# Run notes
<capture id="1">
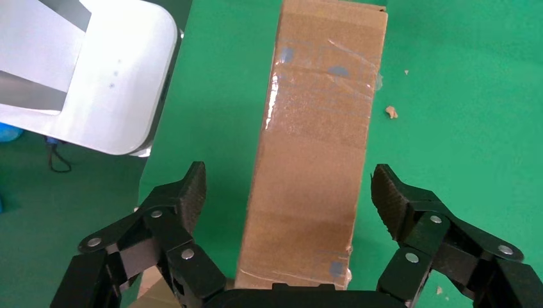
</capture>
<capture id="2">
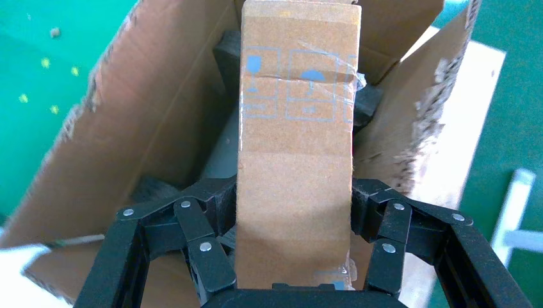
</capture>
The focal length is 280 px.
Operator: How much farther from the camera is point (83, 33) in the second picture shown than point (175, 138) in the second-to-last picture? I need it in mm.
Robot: 88 millimetres
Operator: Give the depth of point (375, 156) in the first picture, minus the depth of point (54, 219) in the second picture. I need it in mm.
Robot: 84 millimetres
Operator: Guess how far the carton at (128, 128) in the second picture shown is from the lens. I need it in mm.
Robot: roughly 304 millimetres
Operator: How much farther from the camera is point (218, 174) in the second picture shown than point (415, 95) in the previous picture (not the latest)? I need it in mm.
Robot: 120 millimetres
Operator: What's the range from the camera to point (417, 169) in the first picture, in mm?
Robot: roughly 334 millimetres
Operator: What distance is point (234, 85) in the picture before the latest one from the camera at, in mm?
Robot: roughly 368 millimetres
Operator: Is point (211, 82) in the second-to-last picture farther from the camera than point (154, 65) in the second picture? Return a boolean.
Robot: true
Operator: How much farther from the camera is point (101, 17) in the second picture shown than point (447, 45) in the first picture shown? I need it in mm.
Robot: 127 millimetres
